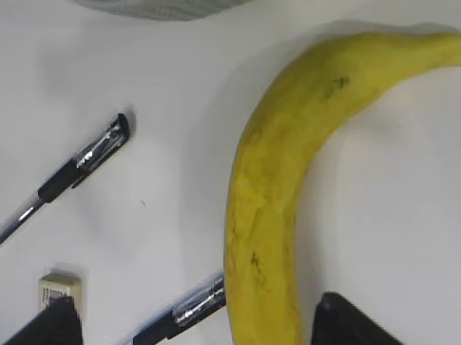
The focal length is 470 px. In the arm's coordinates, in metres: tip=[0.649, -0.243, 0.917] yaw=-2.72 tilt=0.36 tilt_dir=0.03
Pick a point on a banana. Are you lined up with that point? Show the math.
Banana: at (344, 73)
Going straight down, the gripper lands at: (254, 216)
Gap right in the picture ≈ 0.030 m
Gap up in the picture ≈ 0.058 m
Picture right, in the arm's axes = (cos(yaw), sin(yaw)) = (cos(-2.72), sin(-2.72)) = (-0.912, -0.409)
Picture up, in the arm's axes = (-sin(yaw), cos(yaw)) = (0.409, -0.912)
Move = gap right × picture right + gap up × picture up = 0.030 × (-0.912, -0.409) + 0.058 × (0.409, -0.912) = (-0.004, -0.065) m
Goal = tip + move = (0.649, -0.243) + (-0.004, -0.065) = (0.645, -0.308) m
Length of the move = √((-0.004)² + (-0.065)²) = 0.065 m
Lined up (within 0.02 m)? 0.065 ≥ 0.02, so no
